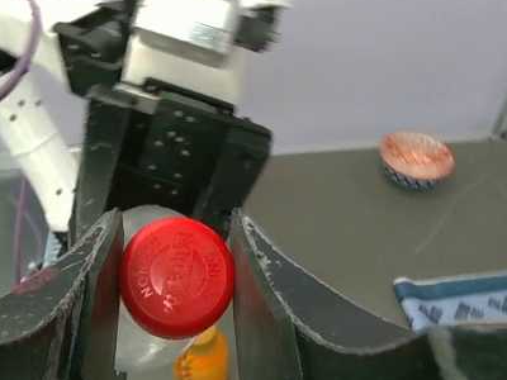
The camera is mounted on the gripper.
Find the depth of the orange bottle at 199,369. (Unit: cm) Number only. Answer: 53.5
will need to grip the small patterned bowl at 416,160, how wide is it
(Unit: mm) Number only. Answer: 112
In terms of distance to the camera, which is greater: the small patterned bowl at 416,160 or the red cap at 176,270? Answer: small patterned bowl
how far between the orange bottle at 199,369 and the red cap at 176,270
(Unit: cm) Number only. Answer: 45.3
